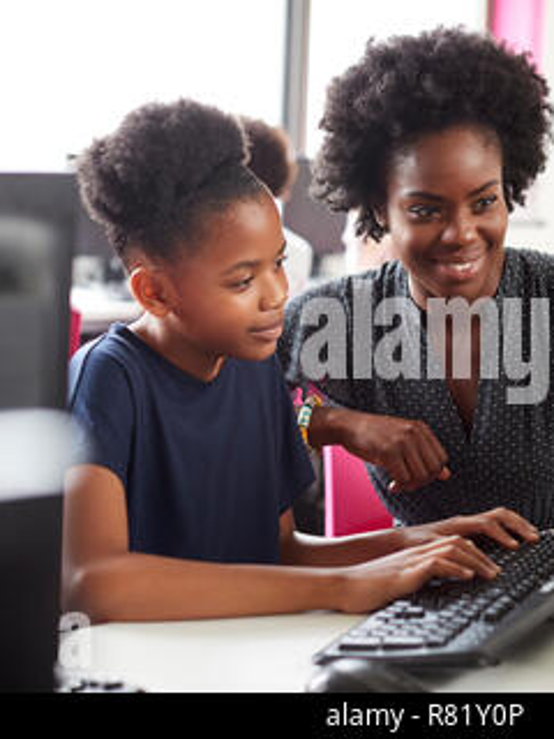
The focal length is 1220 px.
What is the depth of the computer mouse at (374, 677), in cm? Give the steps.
Edges: (306, 687), (428, 687)
True size: about 9.2 cm
Apparent size = 428 - 306 = 122 px
Distance = focal length * true size / apparent size = 1220 * 9.2 / 122 = 92.0 cm
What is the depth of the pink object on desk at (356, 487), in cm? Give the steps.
Edges: (337, 447), (337, 536)
True size: about 12.9 cm
Apparent size = 536 - 447 = 89 px
Distance = focal length * true size / apparent size = 1220 * 12.9 / 89 = 176.8 cm
